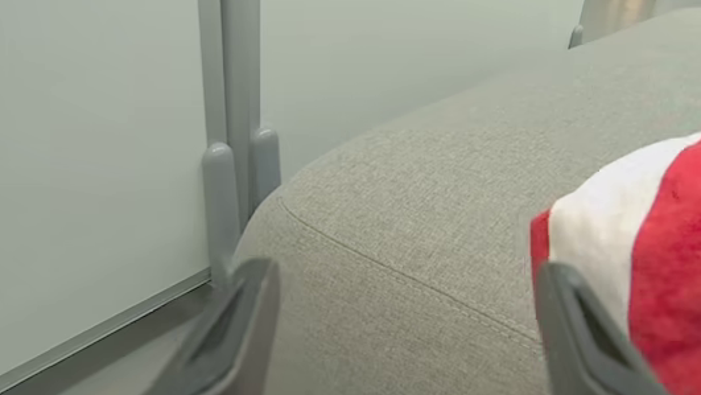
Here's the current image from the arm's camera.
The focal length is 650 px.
Q: Camera distance of pixel (526, 382) in centimeters? Round it. Spell it out.
A: Thirty-three centimetres.
Q: How far is pixel (12, 82) from me, looking through this camera in centimeters? Round it. Spell it out.
A: Fifty-three centimetres.
Q: What is the Euclidean distance between pixel (507, 8) and pixel (691, 367) in centimeters? Round it. Spell it out.
A: One hundred seven centimetres.
Q: Calculate the distance from pixel (210, 132) to pixel (12, 82). (Unit: centimeters) Round it. Spell it out.
A: Twenty-two centimetres.
